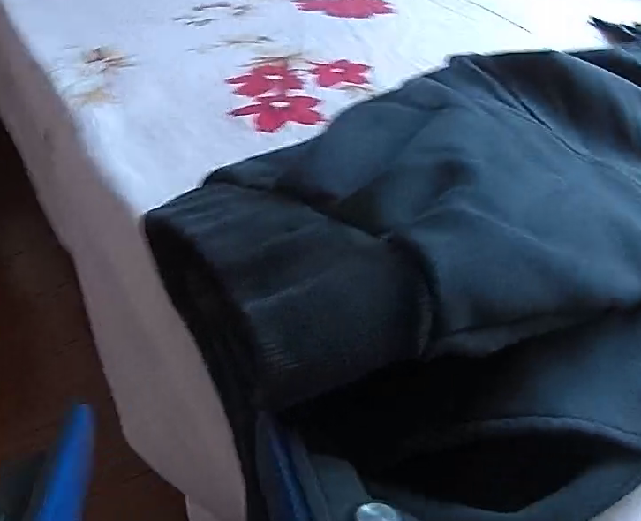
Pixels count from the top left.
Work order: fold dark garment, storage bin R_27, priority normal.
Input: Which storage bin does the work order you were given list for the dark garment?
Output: The work order lists storage bin R_27.
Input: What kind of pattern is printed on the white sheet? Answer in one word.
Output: Floral
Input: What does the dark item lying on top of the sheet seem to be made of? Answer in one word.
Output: Fabric
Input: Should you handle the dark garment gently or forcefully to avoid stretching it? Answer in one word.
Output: Gently
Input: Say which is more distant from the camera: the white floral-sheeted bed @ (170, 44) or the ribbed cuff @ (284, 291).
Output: white floral-sheeted bed
